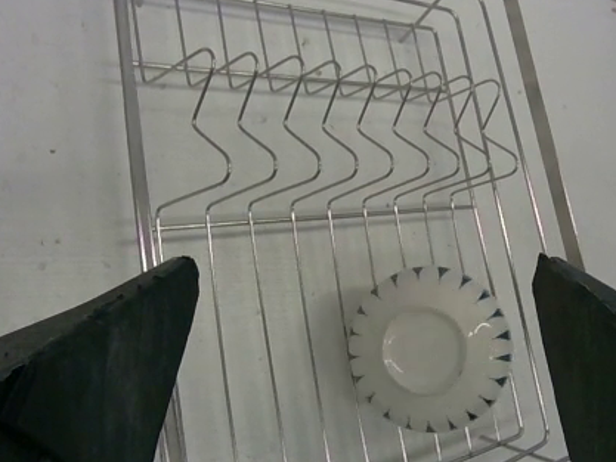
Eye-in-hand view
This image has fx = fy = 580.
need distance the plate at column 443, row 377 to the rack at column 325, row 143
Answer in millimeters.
Roughly 204 millimeters
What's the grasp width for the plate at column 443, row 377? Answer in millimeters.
Roughly 110 millimeters
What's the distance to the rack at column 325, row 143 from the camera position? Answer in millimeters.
Roughly 464 millimeters
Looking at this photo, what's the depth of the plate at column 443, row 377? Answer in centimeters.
Roughly 37.3 centimeters
